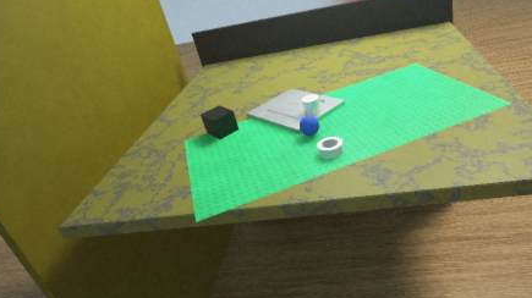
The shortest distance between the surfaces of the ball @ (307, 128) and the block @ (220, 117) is 0.173 m.
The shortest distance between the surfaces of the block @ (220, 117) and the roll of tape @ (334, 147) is 0.247 m.
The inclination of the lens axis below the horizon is 29 degrees.
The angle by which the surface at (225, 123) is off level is 89 degrees.
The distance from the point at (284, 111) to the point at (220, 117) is 0.152 m.
